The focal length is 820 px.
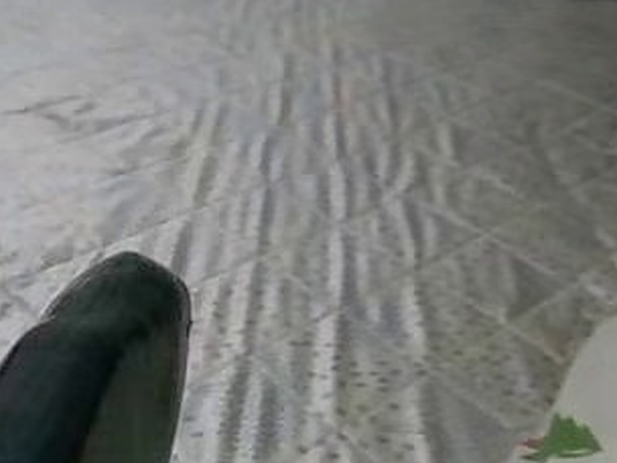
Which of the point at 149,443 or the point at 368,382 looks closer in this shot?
the point at 149,443

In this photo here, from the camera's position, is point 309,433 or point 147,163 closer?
point 309,433

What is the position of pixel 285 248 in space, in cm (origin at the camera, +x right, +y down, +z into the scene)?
(-2.0, 1.6, 74.0)

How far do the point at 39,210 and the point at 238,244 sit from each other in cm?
18.9

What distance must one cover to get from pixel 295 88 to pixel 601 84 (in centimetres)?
41.1

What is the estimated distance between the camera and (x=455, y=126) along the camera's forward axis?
3.125 ft

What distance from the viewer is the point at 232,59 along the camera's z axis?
1.066 metres

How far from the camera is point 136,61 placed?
3.438 ft

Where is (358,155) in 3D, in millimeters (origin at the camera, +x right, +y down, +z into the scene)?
(54, -81, 886)

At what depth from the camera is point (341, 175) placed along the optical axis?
848 millimetres

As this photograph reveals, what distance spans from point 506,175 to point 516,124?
0.120 m

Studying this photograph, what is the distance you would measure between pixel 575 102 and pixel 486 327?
0.476 meters

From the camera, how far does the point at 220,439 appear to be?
0.554 meters

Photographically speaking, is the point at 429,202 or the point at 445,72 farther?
the point at 445,72

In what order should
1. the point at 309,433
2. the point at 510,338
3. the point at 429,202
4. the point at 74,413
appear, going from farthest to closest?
the point at 429,202
the point at 510,338
the point at 309,433
the point at 74,413

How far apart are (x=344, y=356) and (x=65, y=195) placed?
1.081ft

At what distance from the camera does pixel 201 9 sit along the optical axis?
120.7cm

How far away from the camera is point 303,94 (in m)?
0.997

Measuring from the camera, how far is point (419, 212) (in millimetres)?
803

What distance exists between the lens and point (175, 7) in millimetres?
1207

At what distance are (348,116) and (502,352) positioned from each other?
40.4cm

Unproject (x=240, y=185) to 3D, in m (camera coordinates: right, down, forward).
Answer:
(-0.066, -0.044, 0.822)

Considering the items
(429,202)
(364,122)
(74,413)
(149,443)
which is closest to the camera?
(74,413)
